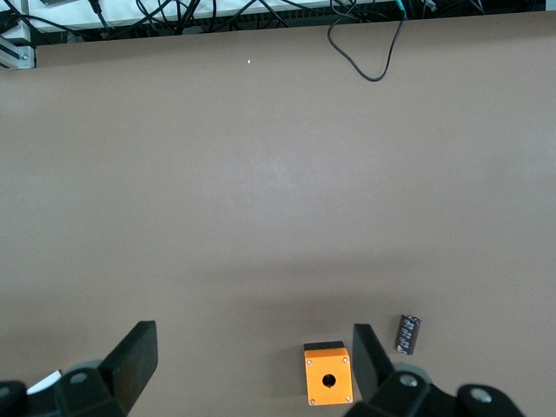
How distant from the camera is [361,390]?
0.429 ft

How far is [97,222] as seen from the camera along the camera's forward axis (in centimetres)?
61.7

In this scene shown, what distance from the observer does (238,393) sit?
0.608m

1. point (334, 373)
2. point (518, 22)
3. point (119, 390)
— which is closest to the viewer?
point (119, 390)

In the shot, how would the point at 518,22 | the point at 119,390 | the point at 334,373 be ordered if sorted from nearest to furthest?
1. the point at 119,390
2. the point at 334,373
3. the point at 518,22

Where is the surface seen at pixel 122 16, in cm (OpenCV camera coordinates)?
(-29.0, -35.8, 61.4)

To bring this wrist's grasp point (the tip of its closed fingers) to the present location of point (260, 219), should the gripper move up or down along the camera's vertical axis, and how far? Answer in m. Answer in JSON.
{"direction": "up", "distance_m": 0.043}

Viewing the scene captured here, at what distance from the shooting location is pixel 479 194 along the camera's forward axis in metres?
0.595

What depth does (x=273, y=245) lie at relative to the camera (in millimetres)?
607

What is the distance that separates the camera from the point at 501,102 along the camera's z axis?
59.5 centimetres

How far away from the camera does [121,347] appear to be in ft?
0.408

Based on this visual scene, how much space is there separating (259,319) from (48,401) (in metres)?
0.526

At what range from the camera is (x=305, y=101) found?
606 mm

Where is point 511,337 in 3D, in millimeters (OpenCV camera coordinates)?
(412, 228, 593)

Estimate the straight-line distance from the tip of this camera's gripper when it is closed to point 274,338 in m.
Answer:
0.475

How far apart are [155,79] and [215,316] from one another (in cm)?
44.8

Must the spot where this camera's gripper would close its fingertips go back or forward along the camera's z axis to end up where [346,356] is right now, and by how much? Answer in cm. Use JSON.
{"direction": "forward", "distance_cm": 38.1}

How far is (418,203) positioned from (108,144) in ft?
1.886

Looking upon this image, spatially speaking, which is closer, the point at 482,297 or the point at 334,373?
the point at 334,373

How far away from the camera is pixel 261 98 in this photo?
60.8 cm

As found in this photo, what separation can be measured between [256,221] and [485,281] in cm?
42.2

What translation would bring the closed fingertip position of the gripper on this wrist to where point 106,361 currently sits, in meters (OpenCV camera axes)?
(-0.050, -0.007, -0.048)

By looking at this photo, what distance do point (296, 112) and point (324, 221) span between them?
0.667ft

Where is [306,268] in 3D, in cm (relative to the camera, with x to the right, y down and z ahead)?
(4.7, 10.6, 60.5)

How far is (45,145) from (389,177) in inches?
25.04

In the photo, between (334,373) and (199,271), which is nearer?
(334,373)
